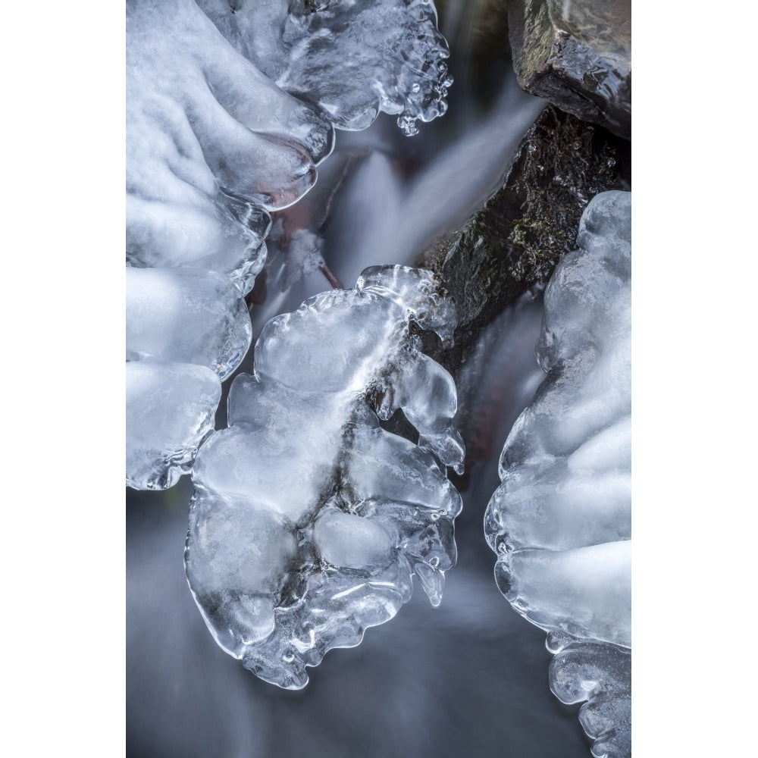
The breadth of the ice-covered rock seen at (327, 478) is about twenty-four centimetres.
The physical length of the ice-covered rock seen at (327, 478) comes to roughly forty centimetres.
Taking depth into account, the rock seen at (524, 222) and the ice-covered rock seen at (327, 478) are thirty-one centimetres apart.
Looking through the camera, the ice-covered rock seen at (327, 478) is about eighty-five centimetres away.
